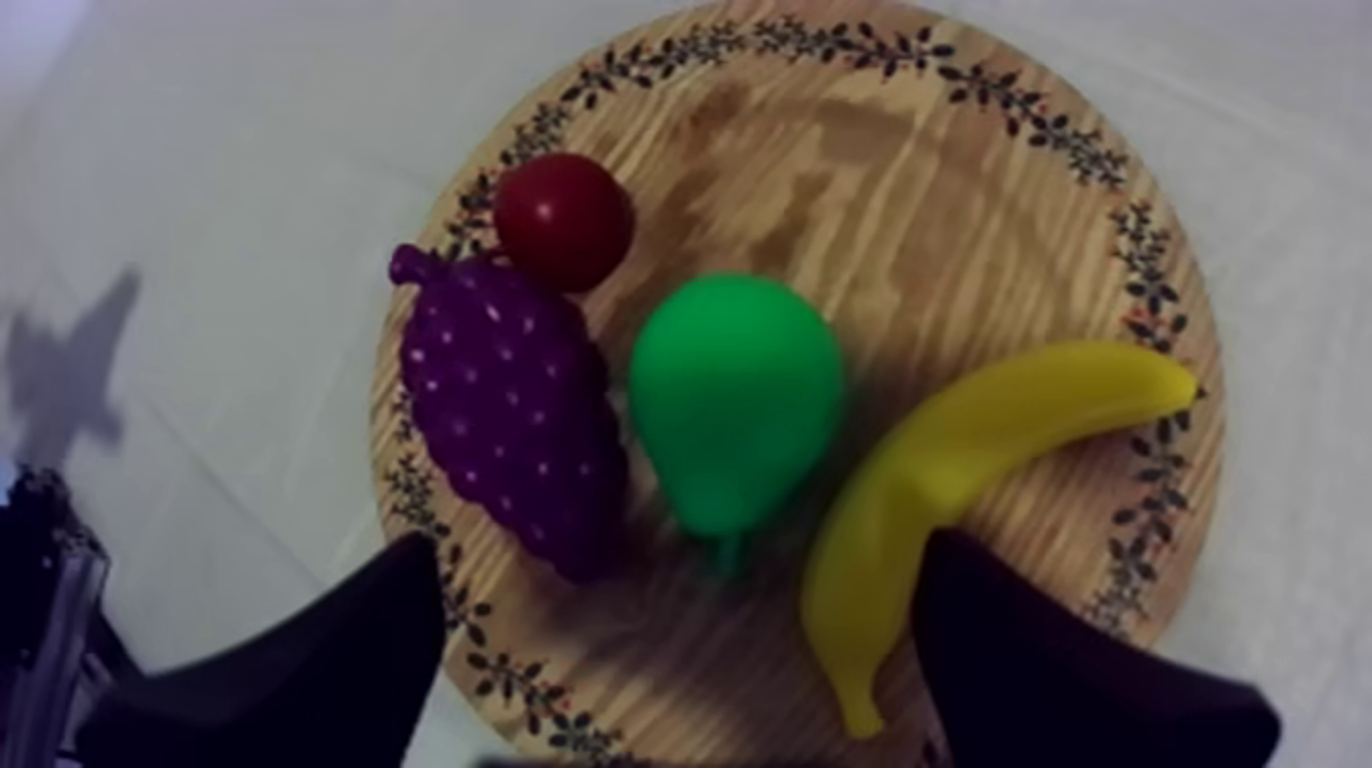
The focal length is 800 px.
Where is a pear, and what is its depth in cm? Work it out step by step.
Pixel: (738, 399)
Edge pixels: (659, 484), (806, 301)
Span in the image = sqrt((806 - 659)^2 + (484 - 301)^2) = 235 px
True span ≈ 7.2 cm
Distance = focal length * true span / span in the image = 800 * 7.2 / 235 = 24.5 cm
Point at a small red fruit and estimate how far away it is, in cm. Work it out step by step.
Pixel: (562, 221)
Edge pixels: (513, 169), (613, 269)
Span in the image = sqrt((613 - 513)^2 + (269 - 169)^2) = 141 px
True span ≈ 5.2 cm
Distance = focal length * true span / span in the image = 800 * 5.2 / 141 = 29.5 cm
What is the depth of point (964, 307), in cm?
26.7
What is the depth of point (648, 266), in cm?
29.7
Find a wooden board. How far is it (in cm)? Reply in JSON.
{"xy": [960, 203], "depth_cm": 27.5}
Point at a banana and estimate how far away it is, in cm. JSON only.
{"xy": [960, 481], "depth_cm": 23.3}
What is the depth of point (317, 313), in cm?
33.8
